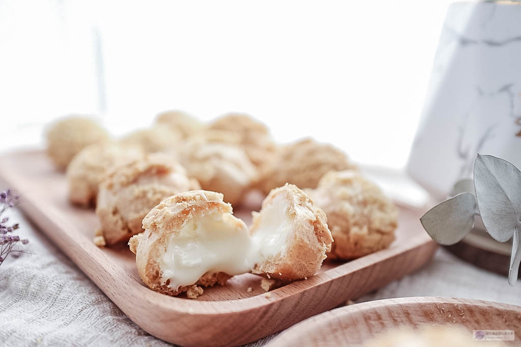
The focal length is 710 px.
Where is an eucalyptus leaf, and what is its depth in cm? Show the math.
Location: (451, 219)
Opposite edges: (429, 234), (475, 200)
Size in the image = √((475 - 429)² + (234 - 200)²) = 57 px
True size ≈ 3.0 cm
Depth = focal length · true size / size in the image = 710 · 3.0 / 57 = 37.4 cm
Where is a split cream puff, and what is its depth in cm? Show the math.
Location: (227, 241)
Opposite edges: (132, 250), (328, 231)
Size in the image = √((328 - 132)² + (250 - 231)²) = 197 px
True size ≈ 9.9 cm
Depth = focal length · true size / size in the image = 710 · 9.9 / 197 = 35.7 cm
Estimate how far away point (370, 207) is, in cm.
41.4
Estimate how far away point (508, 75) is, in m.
0.400
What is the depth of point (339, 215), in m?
0.405
